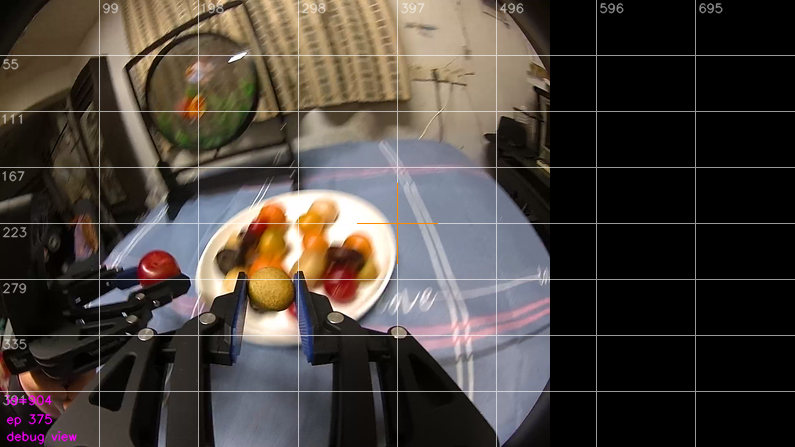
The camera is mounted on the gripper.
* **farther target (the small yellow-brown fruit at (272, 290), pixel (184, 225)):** pixel (184, 225)
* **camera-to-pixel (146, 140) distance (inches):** 49.5
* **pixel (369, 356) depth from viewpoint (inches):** 2.5
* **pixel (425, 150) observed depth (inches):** 15.4
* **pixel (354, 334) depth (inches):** 2.7
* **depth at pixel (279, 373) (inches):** 6.4
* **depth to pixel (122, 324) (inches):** 3.2
